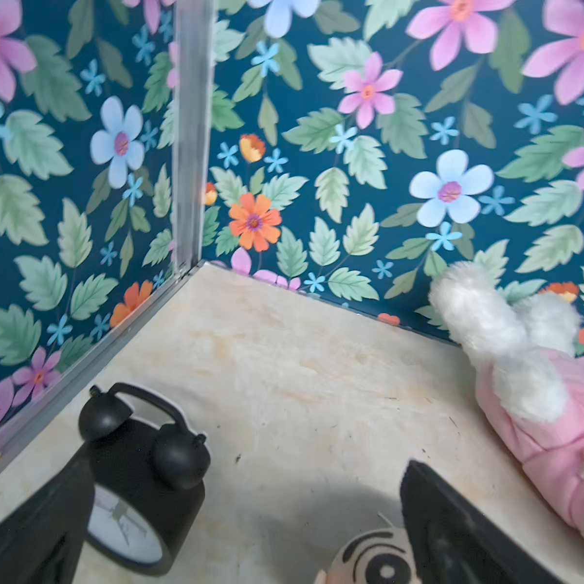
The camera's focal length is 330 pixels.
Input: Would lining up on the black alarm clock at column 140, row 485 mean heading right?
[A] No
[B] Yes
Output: [A]
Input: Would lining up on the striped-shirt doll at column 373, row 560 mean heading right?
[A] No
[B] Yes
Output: [B]
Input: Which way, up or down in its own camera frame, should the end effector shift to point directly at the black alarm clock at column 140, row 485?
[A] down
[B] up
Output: [A]
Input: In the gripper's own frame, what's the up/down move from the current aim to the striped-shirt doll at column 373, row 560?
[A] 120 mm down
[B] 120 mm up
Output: [A]
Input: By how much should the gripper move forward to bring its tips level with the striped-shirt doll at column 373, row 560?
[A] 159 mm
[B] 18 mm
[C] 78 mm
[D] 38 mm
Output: [D]
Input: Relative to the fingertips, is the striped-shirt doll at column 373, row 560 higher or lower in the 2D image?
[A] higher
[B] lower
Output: [B]
